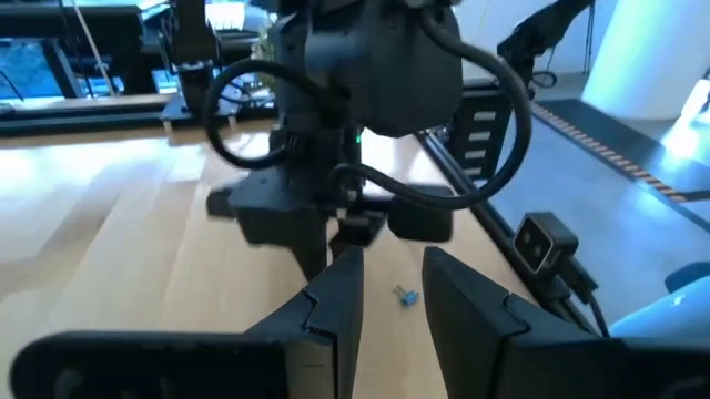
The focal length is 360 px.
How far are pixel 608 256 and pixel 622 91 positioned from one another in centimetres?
193.5

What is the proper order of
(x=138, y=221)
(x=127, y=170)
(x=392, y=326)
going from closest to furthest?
(x=392, y=326) → (x=138, y=221) → (x=127, y=170)

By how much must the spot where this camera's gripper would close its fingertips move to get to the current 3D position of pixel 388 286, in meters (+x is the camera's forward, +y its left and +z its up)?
(0.233, -0.019, -0.060)

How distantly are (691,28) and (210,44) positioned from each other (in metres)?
3.232

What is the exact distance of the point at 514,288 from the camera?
343 millimetres

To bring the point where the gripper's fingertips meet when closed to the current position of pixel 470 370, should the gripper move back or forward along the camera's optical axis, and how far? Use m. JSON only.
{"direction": "back", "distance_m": 0.037}

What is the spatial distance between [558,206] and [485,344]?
2.004 meters

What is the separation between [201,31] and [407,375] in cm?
52.9

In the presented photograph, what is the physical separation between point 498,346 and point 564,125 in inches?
119.49

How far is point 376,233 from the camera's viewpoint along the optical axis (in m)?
0.264

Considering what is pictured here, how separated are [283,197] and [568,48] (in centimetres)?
397.8

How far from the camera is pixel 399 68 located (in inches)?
6.66

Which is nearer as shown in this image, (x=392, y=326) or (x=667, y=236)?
(x=392, y=326)

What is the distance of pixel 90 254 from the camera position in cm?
37.0

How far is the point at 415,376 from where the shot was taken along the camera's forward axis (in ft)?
0.887

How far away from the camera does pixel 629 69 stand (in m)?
2.680

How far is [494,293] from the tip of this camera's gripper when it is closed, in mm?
40

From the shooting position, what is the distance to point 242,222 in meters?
0.210

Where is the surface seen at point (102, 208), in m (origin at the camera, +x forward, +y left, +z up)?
(0.434, 0.312, -0.007)

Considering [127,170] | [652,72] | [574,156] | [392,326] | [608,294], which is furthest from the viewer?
[652,72]

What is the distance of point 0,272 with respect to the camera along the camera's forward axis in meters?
0.349

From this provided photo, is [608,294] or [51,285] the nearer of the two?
[51,285]

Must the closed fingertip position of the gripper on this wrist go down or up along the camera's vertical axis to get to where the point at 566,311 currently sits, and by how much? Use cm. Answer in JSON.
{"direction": "down", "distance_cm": 7.7}

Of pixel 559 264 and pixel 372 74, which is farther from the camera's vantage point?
pixel 559 264

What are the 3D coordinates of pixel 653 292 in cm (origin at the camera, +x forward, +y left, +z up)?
(136.1, -113.5, -34.1)

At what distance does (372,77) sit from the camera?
0.165 m

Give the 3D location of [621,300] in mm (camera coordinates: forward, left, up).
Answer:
(1324, -984, -365)
